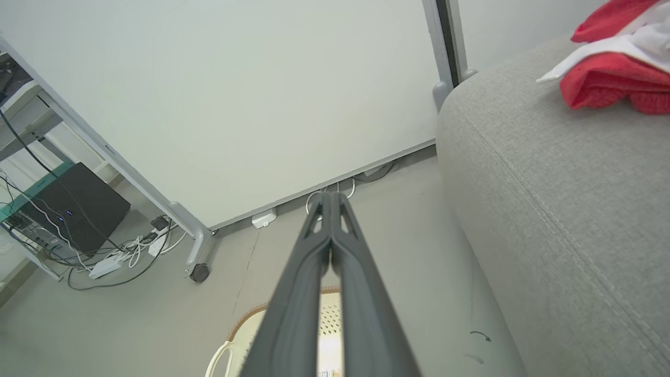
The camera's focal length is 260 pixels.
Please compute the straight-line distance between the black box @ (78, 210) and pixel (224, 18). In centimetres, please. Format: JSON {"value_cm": 173.5}
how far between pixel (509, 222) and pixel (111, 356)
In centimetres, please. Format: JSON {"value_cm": 120.3}
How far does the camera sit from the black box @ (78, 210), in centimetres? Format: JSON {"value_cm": 153.4}
